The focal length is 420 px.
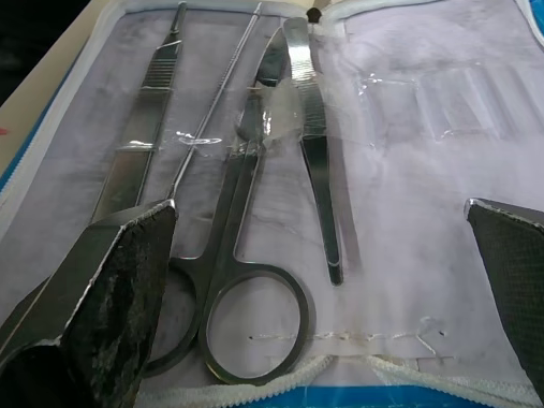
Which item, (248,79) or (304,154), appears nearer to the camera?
(304,154)

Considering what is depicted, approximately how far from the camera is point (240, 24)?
166mm

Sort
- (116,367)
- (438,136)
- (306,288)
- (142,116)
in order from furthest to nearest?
1. (142,116)
2. (438,136)
3. (306,288)
4. (116,367)

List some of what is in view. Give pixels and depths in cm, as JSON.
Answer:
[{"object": "thin probe", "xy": [220, 92], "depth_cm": 13.7}]

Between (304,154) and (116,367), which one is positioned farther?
(304,154)

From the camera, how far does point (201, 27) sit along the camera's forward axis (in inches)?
6.57

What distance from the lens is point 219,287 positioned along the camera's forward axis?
0.306 feet

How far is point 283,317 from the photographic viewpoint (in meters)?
0.088

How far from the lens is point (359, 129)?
120mm

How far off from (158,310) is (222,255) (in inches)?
0.74

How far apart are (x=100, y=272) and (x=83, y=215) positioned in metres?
0.053

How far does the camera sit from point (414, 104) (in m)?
0.122

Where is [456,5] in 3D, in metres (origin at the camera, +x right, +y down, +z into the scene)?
(0.071, -0.076, 0.155)

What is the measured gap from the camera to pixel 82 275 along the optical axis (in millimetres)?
62

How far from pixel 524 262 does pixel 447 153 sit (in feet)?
0.128

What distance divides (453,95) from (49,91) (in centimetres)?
14.0

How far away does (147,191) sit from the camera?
11.4 centimetres

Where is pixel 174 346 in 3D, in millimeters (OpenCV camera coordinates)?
(-20, 29, 88)
